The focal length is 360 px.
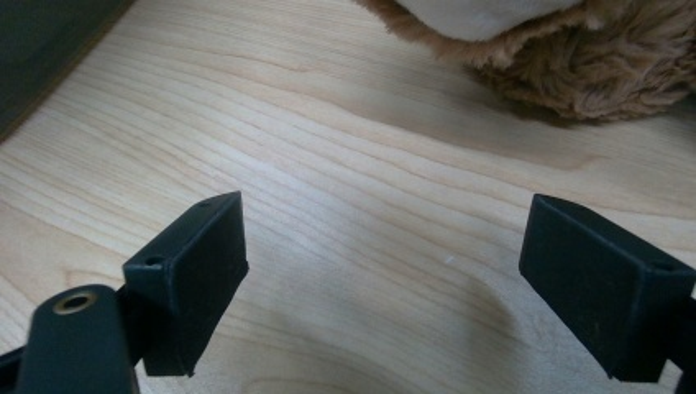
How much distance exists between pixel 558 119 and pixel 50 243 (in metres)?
0.21

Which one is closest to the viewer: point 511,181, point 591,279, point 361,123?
point 591,279

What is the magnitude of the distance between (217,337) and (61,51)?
19.3 centimetres

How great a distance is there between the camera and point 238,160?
14.9cm

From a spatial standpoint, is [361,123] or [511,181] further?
[361,123]

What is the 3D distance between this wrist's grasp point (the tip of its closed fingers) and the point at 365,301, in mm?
27

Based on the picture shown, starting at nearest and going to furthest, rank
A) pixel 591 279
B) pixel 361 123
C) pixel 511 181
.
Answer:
1. pixel 591 279
2. pixel 511 181
3. pixel 361 123

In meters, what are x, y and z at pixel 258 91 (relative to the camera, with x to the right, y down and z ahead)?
(-0.043, -0.051, 0.173)

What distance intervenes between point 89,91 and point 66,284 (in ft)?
0.35

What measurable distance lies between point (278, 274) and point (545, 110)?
0.435 feet

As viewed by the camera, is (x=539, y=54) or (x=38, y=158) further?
(x=38, y=158)

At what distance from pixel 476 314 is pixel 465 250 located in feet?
0.07

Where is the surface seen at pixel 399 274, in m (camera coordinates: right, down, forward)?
(0.017, 0.026, 0.118)

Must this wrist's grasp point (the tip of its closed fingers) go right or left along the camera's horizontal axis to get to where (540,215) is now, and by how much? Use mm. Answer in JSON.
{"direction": "right", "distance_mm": 39}

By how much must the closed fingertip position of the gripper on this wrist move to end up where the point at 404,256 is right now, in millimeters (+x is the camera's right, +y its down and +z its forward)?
(11, 14, 9)

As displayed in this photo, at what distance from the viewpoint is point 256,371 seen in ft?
0.34

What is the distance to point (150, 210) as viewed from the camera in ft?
0.45

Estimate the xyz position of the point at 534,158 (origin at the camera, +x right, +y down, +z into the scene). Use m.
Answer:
(0.074, -0.015, 0.142)

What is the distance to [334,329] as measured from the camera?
0.358 ft

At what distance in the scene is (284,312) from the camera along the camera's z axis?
0.11m

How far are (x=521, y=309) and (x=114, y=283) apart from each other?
0.13m

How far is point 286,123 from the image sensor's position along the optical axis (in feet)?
0.52

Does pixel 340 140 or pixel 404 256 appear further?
pixel 340 140

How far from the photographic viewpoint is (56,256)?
12.7 cm

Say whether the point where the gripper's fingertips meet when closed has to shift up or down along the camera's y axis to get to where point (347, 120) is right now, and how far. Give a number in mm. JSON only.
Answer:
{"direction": "up", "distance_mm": 40}

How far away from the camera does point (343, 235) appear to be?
127mm

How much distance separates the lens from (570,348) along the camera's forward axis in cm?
10.3
